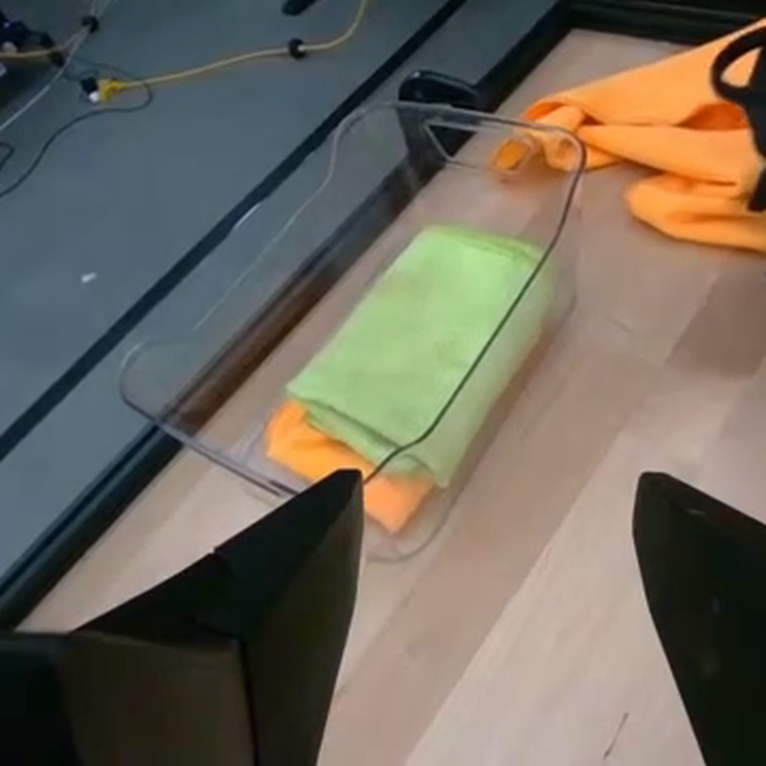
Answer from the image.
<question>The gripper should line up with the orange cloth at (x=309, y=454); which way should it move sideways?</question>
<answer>Left.</answer>
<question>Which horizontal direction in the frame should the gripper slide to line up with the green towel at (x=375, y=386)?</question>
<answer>Left.</answer>
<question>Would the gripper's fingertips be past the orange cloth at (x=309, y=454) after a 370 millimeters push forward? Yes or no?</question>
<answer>Yes.</answer>
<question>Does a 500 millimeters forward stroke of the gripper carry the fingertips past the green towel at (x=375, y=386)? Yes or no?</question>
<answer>Yes.</answer>
